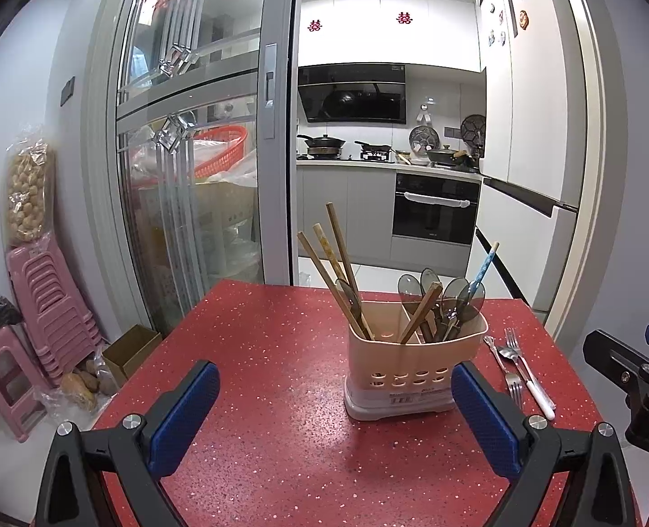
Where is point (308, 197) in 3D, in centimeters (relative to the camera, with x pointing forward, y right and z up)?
(209.2, -12.5, 50.4)

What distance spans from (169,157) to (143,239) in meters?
0.35

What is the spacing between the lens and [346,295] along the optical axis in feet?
0.99

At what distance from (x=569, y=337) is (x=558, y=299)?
90 mm

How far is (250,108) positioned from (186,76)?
242 mm

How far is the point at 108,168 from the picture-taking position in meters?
0.72

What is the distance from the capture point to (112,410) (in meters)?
0.28

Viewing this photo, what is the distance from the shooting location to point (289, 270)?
0.67m

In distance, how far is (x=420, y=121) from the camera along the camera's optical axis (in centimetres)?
203.5

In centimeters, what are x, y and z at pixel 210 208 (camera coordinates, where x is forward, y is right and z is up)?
(73.9, -32.5, 16.1)

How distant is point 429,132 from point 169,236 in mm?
2114

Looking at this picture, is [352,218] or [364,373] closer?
[364,373]

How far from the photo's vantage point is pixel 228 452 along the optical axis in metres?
0.25

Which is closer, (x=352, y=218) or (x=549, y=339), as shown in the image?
(x=549, y=339)

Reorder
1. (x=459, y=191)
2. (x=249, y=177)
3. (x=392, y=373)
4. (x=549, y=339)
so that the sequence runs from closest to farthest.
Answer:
(x=392, y=373) → (x=549, y=339) → (x=249, y=177) → (x=459, y=191)

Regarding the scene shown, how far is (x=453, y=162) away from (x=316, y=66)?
1.29 m

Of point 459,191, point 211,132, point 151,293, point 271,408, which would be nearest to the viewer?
point 271,408

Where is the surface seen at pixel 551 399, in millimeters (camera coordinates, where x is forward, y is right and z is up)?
(282, 348, -203)

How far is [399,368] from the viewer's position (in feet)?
0.88

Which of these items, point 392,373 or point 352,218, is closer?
point 392,373

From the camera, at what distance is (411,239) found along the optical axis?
194.6cm

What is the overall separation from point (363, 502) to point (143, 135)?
0.99m

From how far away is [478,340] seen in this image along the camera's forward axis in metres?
0.26
